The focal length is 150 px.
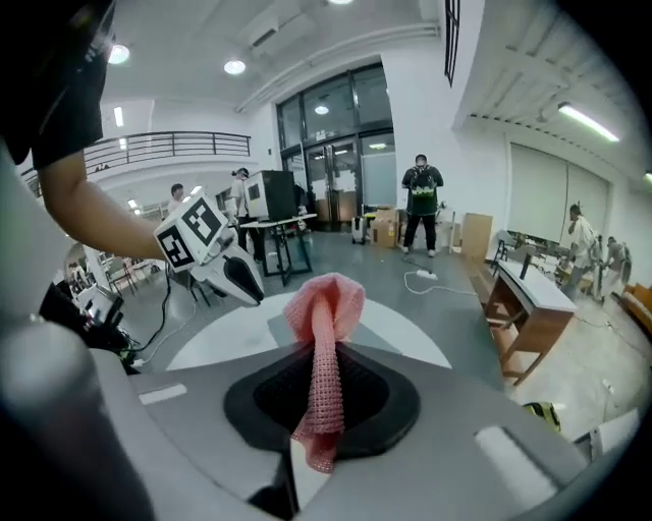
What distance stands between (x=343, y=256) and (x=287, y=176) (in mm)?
1589

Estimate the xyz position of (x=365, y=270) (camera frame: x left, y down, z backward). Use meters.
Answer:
(-0.553, 0.081, -2.090)

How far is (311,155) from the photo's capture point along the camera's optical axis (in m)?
4.009

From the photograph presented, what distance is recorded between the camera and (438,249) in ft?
8.477

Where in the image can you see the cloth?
(324, 311)

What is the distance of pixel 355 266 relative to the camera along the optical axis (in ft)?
7.399

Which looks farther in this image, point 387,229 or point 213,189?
point 213,189

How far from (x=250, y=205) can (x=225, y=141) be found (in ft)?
15.308

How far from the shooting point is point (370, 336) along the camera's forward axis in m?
0.257

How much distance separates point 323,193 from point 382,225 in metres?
2.300

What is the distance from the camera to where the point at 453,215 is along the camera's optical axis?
2.125 metres

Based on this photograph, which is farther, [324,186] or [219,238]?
[324,186]

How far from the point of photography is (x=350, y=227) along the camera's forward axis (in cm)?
432.2

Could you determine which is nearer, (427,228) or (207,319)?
(207,319)

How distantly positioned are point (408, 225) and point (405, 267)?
2.852 ft

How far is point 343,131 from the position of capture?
127.74 inches

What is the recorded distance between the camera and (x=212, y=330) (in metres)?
0.309

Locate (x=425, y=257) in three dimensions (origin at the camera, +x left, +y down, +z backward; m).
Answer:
(-1.677, -0.109, -2.306)
